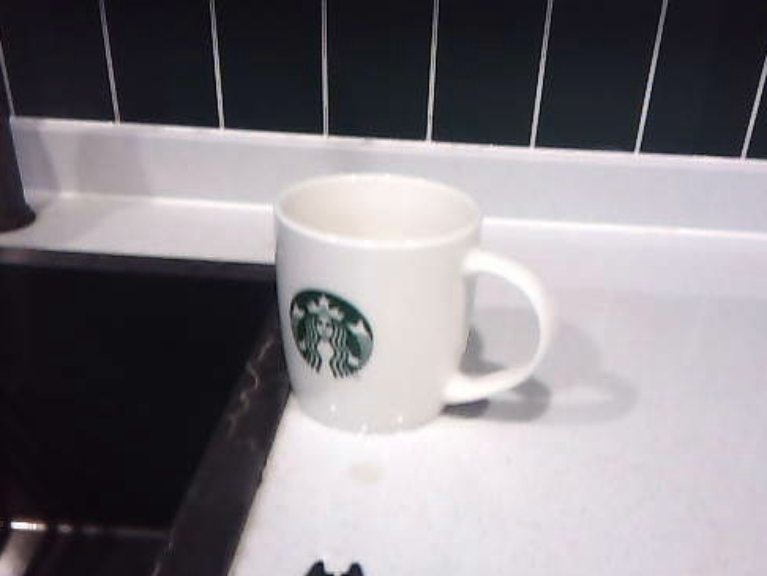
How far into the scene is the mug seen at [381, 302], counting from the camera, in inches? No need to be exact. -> About 11 in.
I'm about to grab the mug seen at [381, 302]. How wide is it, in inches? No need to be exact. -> About 4 in.
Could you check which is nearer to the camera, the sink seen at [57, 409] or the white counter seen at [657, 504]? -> The white counter.
